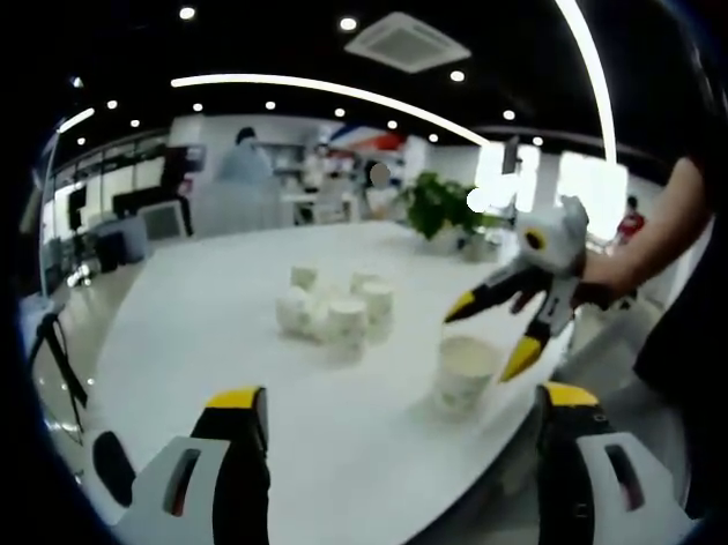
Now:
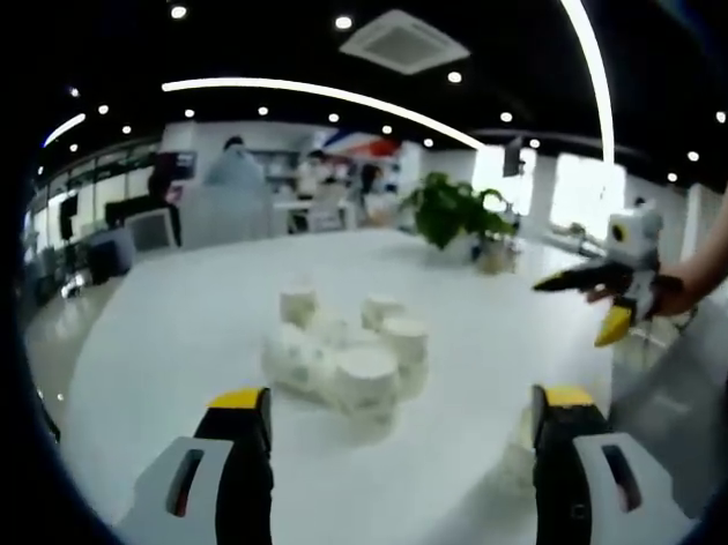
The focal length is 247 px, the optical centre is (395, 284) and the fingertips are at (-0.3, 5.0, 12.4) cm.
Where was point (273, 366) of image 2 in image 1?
[285, 315]
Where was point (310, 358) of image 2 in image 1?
[311, 308]
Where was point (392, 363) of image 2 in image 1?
[362, 306]
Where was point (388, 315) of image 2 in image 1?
[367, 281]
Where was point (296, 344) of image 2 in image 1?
[302, 300]
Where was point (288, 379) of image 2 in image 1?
[294, 323]
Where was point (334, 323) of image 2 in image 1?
[329, 288]
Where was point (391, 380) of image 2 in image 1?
[360, 317]
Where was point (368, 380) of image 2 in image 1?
[345, 316]
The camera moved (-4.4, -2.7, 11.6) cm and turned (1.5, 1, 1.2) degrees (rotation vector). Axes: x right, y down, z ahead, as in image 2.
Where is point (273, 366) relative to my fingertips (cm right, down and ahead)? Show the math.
In image 1: (285, 315)
Lens distortion: too large to triangulate
Estimated depth ≈ 22.7 cm
Right of the camera ≈ -12.9 cm
Down from the camera ≈ 8.7 cm
Offset = (right, down, depth) - fingertips = (-12.9, 8.7, 22.7) - (-0.3, 5.0, 12.4) = (-12.6, 3.7, 10.3) cm
Between the fingers? no
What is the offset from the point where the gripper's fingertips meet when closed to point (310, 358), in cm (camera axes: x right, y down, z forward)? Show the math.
In image 1: (311, 308)
Lens distortion: too large to triangulate
Estimated depth ≈ 23.1 cm
Right of the camera ≈ -8.6 cm
Down from the camera ≈ 7.5 cm
Offset = (right, down, depth) - fingertips = (-8.6, 7.5, 23.1) - (-0.3, 5.0, 12.4) = (-8.3, 2.5, 10.7) cm
Between the fingers? no
